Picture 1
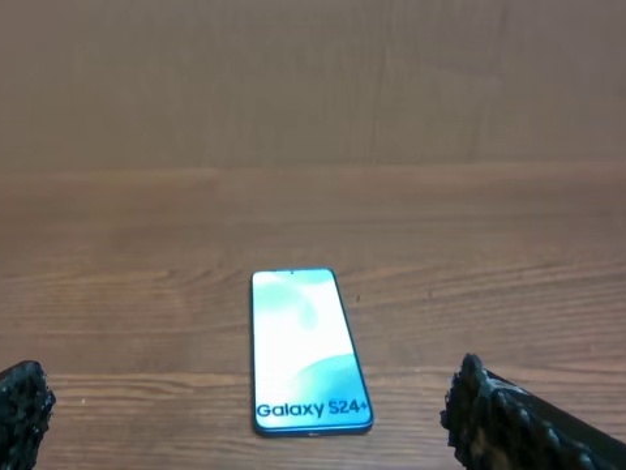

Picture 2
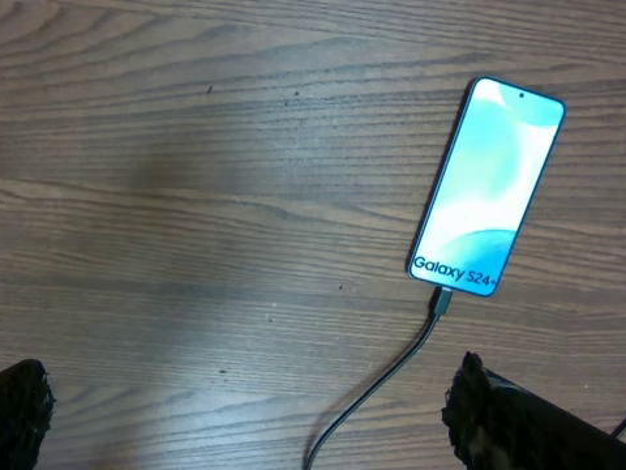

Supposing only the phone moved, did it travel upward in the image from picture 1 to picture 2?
yes
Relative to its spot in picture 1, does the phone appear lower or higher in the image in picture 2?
higher
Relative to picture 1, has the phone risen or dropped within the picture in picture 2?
risen
